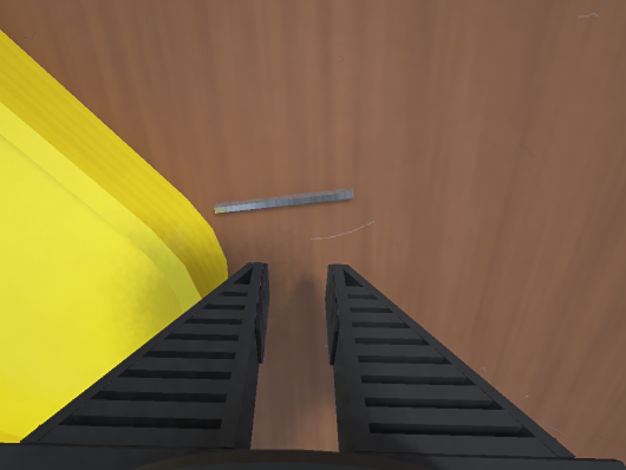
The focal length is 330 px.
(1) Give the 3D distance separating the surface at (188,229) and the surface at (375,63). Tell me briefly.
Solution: approx 7 cm
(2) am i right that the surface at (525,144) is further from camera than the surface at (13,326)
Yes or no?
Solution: no
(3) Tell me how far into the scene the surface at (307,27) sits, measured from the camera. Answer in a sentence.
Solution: I'd estimate 8 cm.
